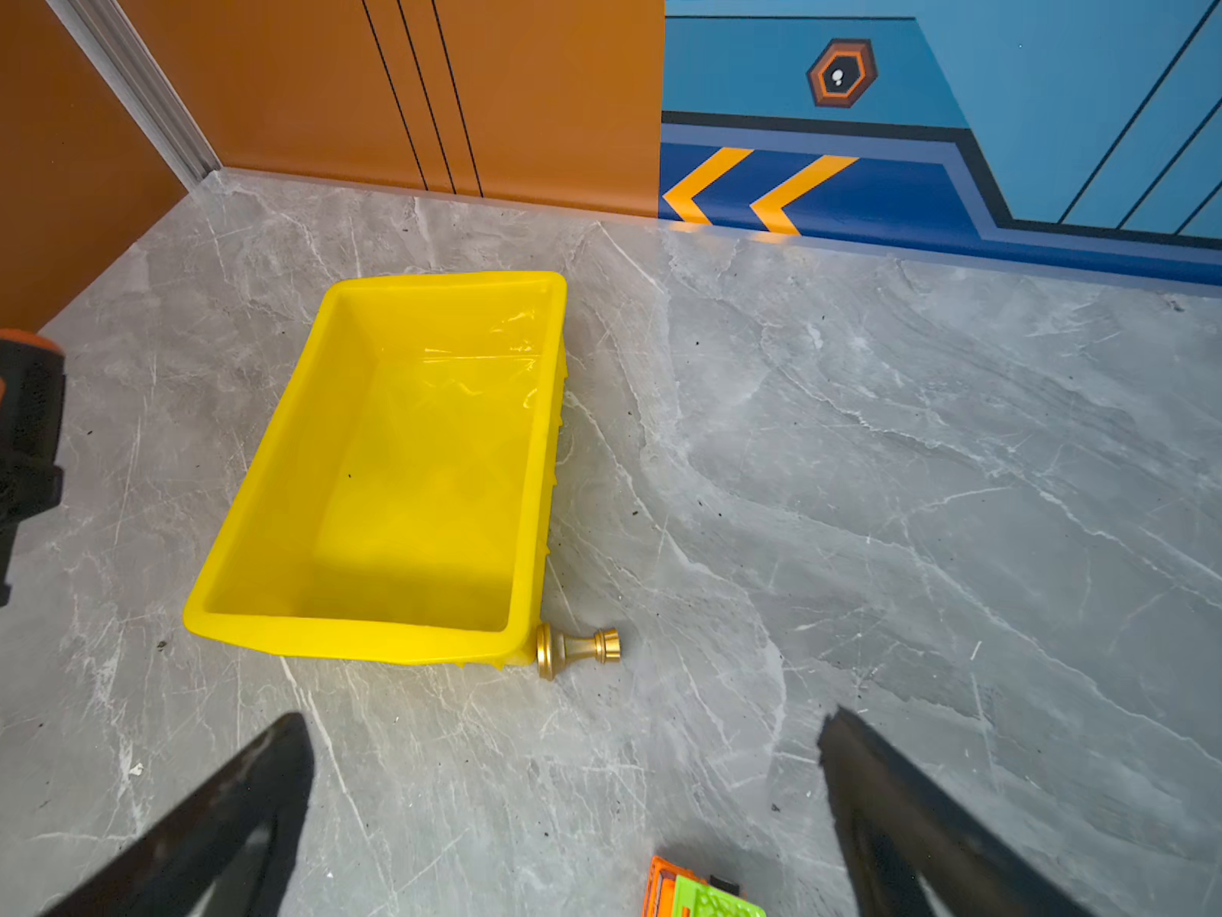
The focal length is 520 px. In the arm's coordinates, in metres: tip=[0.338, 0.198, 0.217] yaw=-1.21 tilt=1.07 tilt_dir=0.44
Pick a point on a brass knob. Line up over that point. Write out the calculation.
Brass knob: at (560, 647)
Spot straight below the gripper: (616, 785)
Error right in the image ≈ -0.026 m
Error up in the image ≈ 0.060 m
Image right, in the arm's axes = (cos(yaw), sin(yaw)) = (cos(-1.21), sin(-1.21)) = (0.353, -0.936)
Image up, in the arm's axes = (-sin(yaw), cos(yaw)) = (0.936, 0.353)
Move = error right × image right + error up × image up = -0.026 × (0.353, -0.936) + 0.060 × (0.936, 0.353) = (0.047, 0.046) m
New position = tip + move = (0.338, 0.198) + (0.047, 0.046) = (0.385, 0.244) m
Length of the move = √(0.047² + 0.046²) = 0.066 m
Lined up already (within 0.02 m)? 0.066 ≥ 0.02, so no
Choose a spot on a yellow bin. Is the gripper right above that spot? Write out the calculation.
Yellow bin: at (381, 542)
Spot straight below the gripper: (616, 785)
Error right in the image ≈ -0.152 m
Error up in the image ≈ 0.133 m
Image right, in the arm's axes = (cos(yaw), sin(yaw)) = (cos(-1.21), sin(-1.21)) = (0.353, -0.936)
Image up, in the arm's axes = (-sin(yaw), cos(yaw)) = (0.936, 0.353)
Move = error right × image right + error up × image up = -0.152 × (0.353, -0.936) + 0.133 × (0.936, 0.353) = (0.071, 0.189) m
New position = tip + move = (0.338, 0.198) + (0.071, 0.189) = (0.409, 0.387) m
Length of the move = √(0.071² + 0.189²) = 0.202 m
Lined up (within 0.02 m)? 0.202 ≥ 0.02, so no
